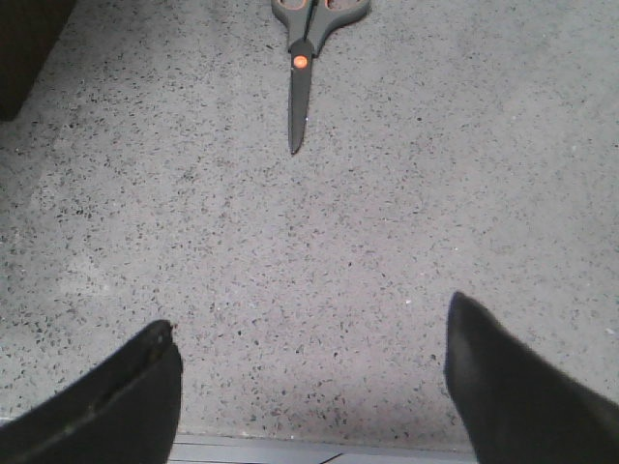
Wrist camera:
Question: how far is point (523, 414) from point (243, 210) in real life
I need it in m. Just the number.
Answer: 0.222

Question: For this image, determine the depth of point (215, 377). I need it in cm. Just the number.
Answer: 23.7

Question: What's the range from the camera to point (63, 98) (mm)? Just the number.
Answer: 313

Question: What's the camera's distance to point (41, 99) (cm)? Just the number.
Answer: 31.0

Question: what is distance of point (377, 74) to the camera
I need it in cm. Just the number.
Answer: 36.2

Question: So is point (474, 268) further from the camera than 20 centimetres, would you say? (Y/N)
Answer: Y

